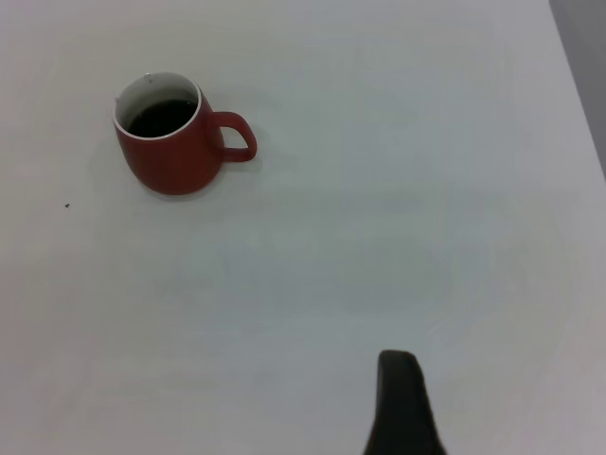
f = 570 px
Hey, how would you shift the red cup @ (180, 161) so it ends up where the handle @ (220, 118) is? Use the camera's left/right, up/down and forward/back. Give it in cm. Right: 3.5 cm / up: 4.2 cm / forward: 1.4 cm
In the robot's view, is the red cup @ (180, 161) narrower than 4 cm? No
